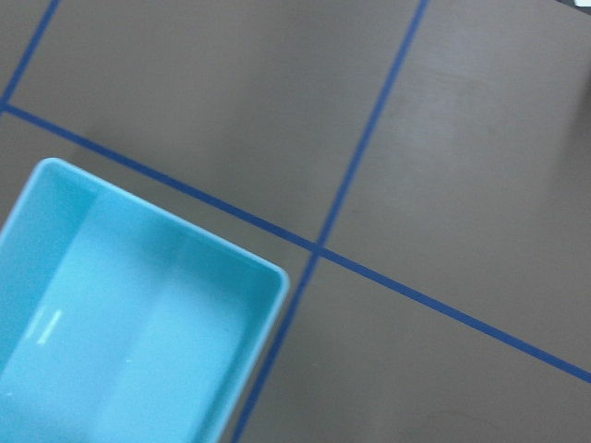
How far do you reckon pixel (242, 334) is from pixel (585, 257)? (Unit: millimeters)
384 mm
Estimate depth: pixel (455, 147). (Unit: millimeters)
477 mm
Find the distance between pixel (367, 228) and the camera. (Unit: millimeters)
467 mm
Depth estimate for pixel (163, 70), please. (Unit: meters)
0.49 m
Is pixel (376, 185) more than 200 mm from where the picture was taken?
yes
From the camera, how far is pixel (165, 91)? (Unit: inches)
19 in
